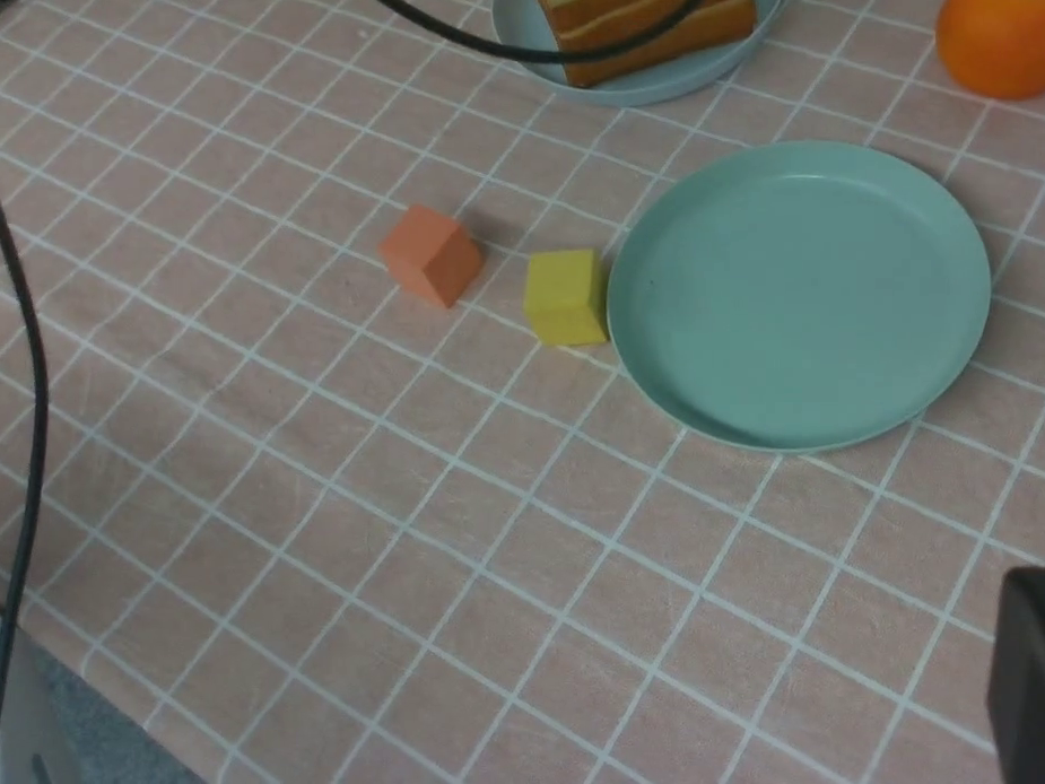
Query: Would the orange-red cube go between two walls 3 centimeters apart? Reply YES or NO.
Result: NO
Query: I want to know how far the orange-red cube is from the camera. Tell me briefly.
Result: 53.3 centimeters.
